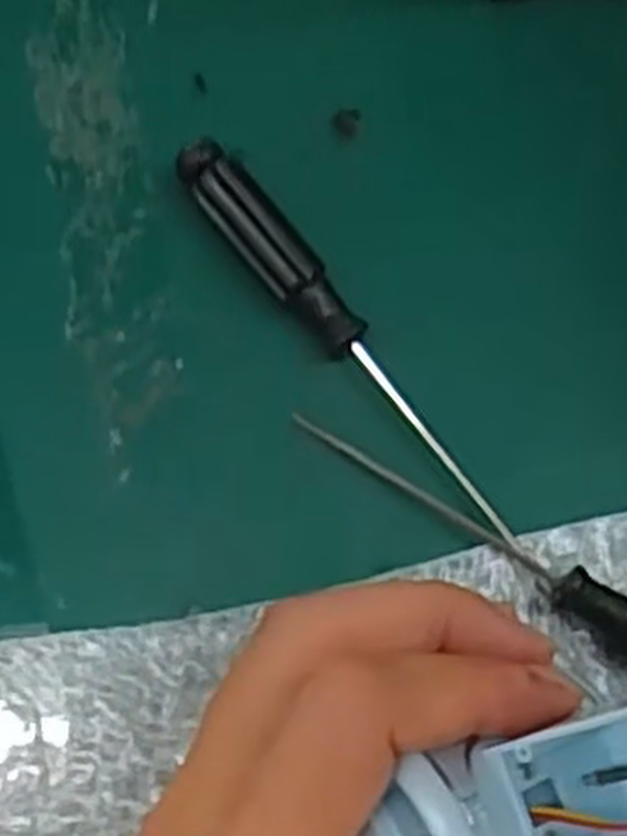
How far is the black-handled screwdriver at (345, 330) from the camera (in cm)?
27.3
